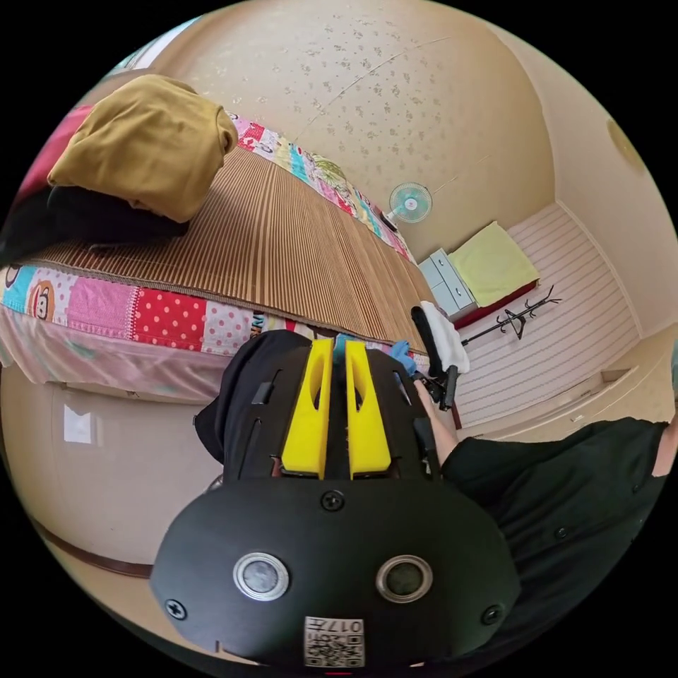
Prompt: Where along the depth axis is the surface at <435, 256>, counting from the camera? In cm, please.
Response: Roughly 236.6cm.

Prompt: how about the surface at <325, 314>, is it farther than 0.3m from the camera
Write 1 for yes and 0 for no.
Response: 1

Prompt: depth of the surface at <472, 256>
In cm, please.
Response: I'd say 214.6cm.

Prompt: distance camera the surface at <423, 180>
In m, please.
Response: About 1.453m.

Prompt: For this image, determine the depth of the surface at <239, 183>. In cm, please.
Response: Approximately 42.7cm.

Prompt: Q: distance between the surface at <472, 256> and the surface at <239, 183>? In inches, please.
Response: My estimate is 107.8in.

